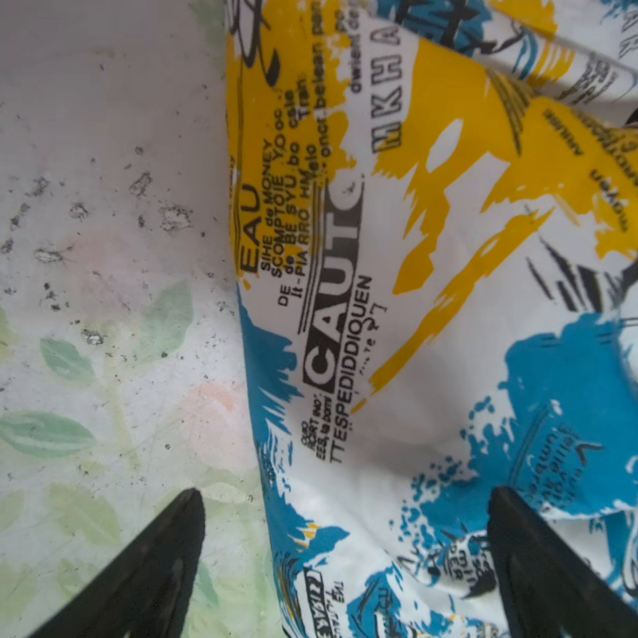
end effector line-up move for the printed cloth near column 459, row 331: Right by 33 millimeters, up by 36 millimeters
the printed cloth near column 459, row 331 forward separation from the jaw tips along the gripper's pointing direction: 28 millimeters
